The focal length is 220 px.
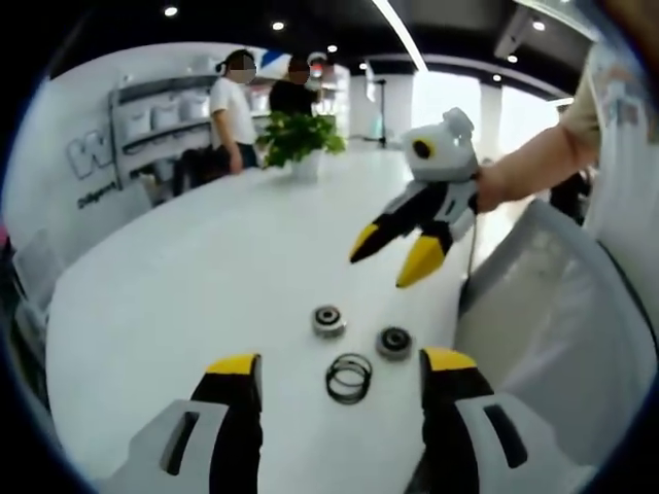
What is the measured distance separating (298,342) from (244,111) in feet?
4.82

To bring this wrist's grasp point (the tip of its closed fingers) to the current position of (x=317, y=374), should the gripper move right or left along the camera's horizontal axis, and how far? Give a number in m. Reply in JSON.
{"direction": "left", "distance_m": 0.023}

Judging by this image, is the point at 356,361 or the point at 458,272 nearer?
the point at 356,361

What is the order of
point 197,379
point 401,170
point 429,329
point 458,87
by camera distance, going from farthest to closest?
1. point 458,87
2. point 401,170
3. point 429,329
4. point 197,379

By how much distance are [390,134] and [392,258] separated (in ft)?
14.46

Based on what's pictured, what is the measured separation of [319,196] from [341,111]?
4.12 metres

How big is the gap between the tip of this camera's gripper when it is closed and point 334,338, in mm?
144

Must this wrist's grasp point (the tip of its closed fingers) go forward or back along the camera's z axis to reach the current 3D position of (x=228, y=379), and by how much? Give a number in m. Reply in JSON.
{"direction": "back", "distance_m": 0.039}

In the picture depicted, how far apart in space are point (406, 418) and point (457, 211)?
0.676ft

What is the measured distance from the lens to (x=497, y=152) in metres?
3.17

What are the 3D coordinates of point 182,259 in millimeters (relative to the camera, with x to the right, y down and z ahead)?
(-350, 16, 412)

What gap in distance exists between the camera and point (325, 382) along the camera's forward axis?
0.666 feet

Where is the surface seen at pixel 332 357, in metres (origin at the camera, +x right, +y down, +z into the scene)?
(-0.004, 0.119, 0.229)

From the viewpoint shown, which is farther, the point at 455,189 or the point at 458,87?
the point at 458,87

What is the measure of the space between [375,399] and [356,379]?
0.103ft

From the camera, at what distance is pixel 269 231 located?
0.50 meters

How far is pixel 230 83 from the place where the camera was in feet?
3.26

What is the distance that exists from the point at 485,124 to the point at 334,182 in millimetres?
4409

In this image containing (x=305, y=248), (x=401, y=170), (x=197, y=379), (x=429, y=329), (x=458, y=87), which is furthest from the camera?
(x=458, y=87)

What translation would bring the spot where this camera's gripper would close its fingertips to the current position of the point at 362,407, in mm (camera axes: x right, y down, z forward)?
(23, 95, 62)

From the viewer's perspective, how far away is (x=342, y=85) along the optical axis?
141.39 inches

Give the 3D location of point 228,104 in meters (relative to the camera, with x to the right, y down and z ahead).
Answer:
(-0.681, -0.939, 1.023)

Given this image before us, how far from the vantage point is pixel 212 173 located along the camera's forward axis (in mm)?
1499

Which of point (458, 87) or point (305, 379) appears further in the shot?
point (458, 87)

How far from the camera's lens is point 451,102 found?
3216 millimetres

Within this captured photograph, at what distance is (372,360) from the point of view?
224 millimetres

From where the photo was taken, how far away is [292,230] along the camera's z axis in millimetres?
496
